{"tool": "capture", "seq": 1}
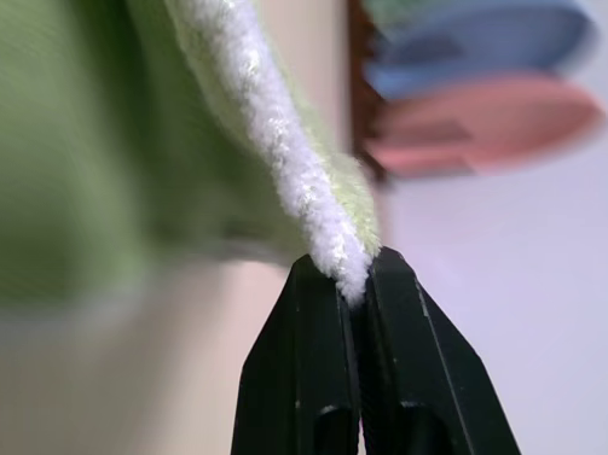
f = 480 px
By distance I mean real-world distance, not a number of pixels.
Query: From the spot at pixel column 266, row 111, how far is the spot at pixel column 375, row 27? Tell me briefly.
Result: About 15.8 inches, straight-line.
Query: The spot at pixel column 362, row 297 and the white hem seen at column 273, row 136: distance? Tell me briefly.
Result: Close to 1.1 inches.
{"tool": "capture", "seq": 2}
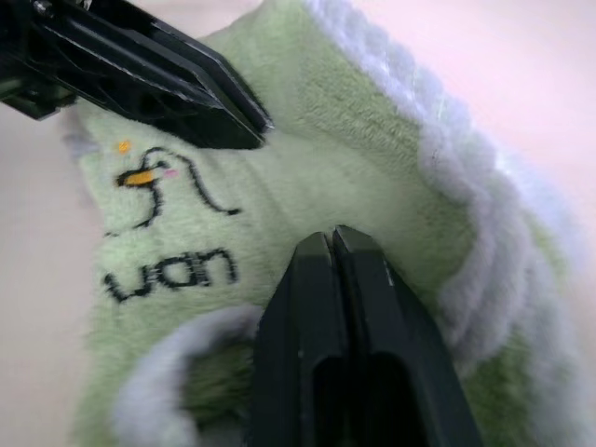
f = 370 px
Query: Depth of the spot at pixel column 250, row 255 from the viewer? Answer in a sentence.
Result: I'd say 3.7 inches.
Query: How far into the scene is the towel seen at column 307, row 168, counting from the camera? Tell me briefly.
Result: Around 4.3 inches.
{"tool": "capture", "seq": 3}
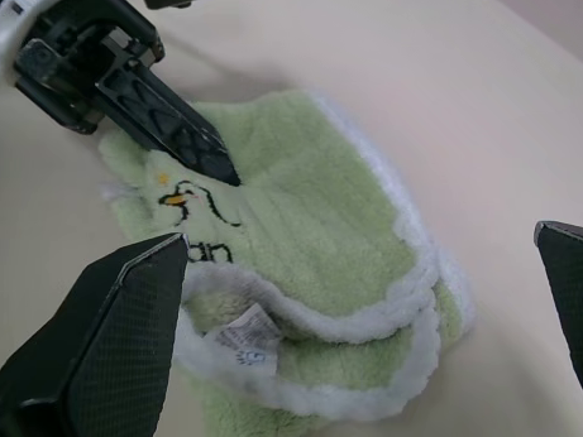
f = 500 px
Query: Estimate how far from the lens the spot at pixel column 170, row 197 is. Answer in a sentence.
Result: The depth is 8.0 inches.
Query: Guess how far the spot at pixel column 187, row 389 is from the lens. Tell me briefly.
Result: About 6.5 inches from the camera.
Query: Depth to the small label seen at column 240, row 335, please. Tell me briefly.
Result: Maybe 6.9 inches.
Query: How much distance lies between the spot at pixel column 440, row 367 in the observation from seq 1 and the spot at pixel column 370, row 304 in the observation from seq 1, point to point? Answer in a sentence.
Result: My estimate is 0.5 inches.
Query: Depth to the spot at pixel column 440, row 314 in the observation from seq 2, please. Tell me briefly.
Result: 2.7 inches or so.
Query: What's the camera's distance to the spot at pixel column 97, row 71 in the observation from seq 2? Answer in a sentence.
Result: Its depth is about 4.3 inches.
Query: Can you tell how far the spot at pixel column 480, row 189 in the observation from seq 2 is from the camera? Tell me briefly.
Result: 3.0 inches.
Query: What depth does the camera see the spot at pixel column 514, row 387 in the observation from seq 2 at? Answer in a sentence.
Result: That's 2.4 inches.
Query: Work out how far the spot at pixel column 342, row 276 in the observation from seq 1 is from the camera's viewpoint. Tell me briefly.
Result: Depth: 2.9 inches.
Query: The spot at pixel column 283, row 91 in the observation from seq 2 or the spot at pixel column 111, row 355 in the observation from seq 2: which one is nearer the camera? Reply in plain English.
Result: The spot at pixel column 111, row 355 in the observation from seq 2, I think.
